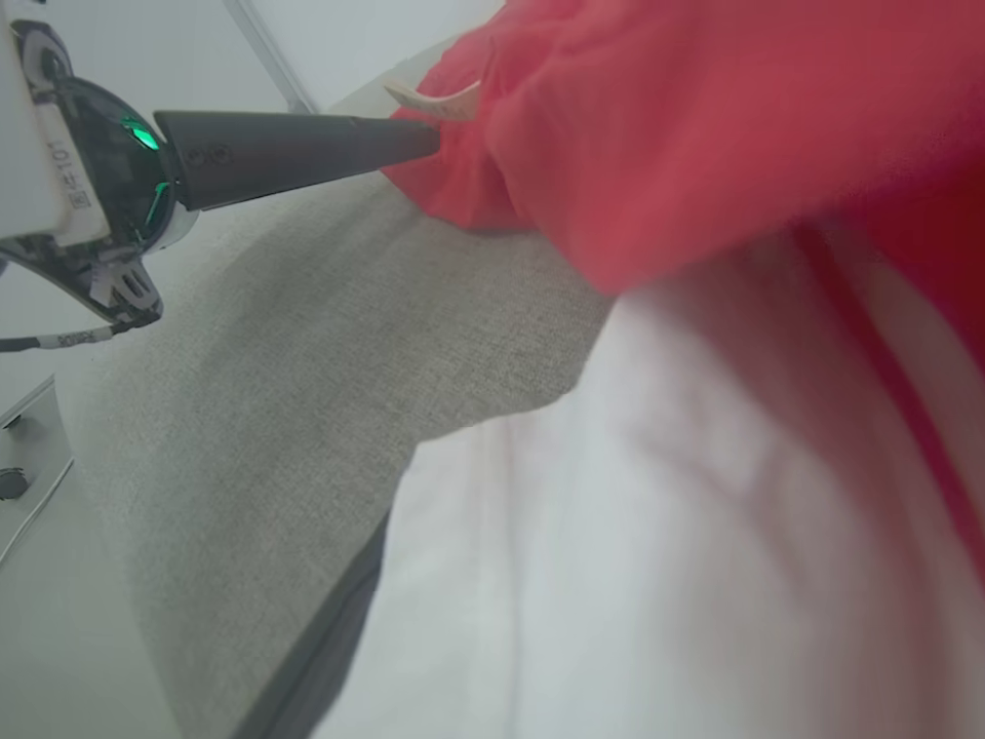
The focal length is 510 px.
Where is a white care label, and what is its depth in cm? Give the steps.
Location: (84, 229)
Endpoints: (57, 107), (83, 242)
Span in pixels = sqrt((83 - 57)**2 + (242 - 107)**2) = 137 px
Actual span ~ 3.1 cm
Distance from the camera = focal length * actual span / span in pixels = 510 * 3.1 / 137 = 11.5 cm
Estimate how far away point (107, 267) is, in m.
0.14
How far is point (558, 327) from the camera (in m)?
0.13
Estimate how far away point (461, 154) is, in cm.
16.3
